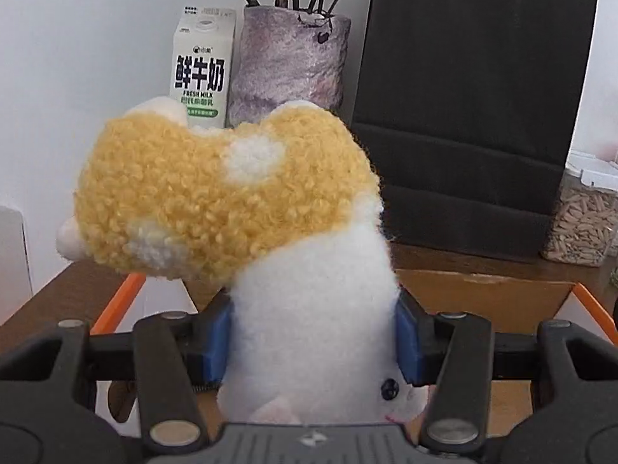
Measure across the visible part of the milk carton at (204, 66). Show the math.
Physical size: about 7.1 cm
Opposite edges: (171, 63), (230, 69)
Size in pixels = sqrt((230 - 171)^2 + (69 - 63)^2) = 59 px
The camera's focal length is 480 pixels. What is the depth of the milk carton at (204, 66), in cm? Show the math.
Depth = focal length * physical size / size in pixels = 480 * 7.1 / 59 = 57.8 cm
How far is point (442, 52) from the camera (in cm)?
49.4
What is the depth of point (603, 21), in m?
0.54
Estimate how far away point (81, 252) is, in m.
0.14
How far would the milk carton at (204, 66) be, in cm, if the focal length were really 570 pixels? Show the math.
Depth = focal length * physical size / size in pixels = 570 * 7.1 / 59 = 68.6 cm
